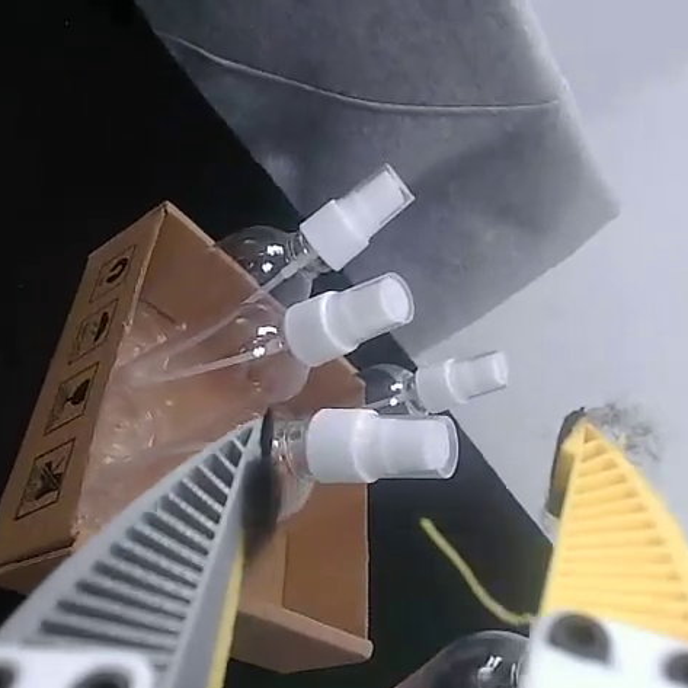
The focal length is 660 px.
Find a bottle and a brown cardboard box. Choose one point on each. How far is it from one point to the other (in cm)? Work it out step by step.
Bottle: pixel (397, 392), depth ≈ 31.1 cm
Brown cardboard box: pixel (303, 600), depth ≈ 31.8 cm
Gap in the image plane ≈ 11.0 cm
Depth gap = 31.8 - 31.1 = 0.7 cm
Distance = √(gap in the image plane² + depth gap²) = √(11.0² + 0.7²) = 11.0 cm
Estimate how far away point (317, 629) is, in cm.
26.2
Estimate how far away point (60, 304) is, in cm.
28.0
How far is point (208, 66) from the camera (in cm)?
42.9
